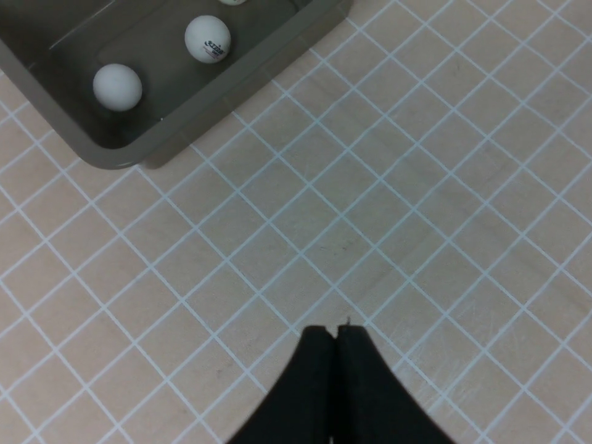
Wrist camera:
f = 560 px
<question>Say the depth of the box at (110, 156). Report lengths in inches. A rough figure will do. Say it as you would aloud.</question>
<answer>Sixteen inches.</answer>
<question>Which of the two, point (64, 45) or point (307, 324), is further from the camera?</question>
<answer>Point (64, 45).</answer>
<question>i need the depth for point (494, 271)
Report lengths in inches. A rough figure will do. Say it as you would aloud.</question>
<answer>Eighteen inches.</answer>
